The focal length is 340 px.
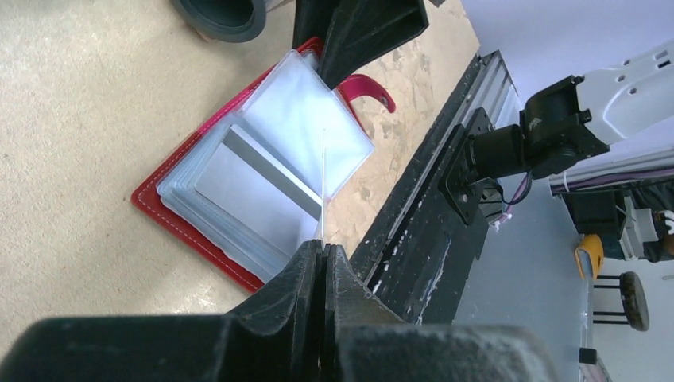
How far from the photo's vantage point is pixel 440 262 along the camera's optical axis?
369mm

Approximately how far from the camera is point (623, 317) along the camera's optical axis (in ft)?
6.712

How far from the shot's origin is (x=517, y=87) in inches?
26.23

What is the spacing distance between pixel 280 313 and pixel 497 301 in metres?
0.442

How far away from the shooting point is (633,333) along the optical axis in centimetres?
215.5

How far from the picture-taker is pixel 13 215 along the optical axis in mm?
148

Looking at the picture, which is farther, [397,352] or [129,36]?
[129,36]

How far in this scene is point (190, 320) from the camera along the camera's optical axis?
0.107 feet

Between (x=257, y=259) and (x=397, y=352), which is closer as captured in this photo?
(x=397, y=352)

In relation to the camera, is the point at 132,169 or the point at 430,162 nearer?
the point at 132,169

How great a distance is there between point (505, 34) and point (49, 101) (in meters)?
0.673

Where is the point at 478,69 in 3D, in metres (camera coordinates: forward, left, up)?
(0.569, -0.228, 0.205)

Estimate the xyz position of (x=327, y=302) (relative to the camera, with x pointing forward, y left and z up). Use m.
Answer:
(0.082, 0.003, -0.026)

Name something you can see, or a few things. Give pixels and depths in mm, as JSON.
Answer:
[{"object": "thin pale card", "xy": [323, 192], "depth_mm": 256}]

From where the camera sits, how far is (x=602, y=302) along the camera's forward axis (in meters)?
2.159

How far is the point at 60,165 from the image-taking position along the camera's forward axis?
6.41 inches

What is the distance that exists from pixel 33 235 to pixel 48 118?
56 mm

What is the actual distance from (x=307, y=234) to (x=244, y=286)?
0.052 metres
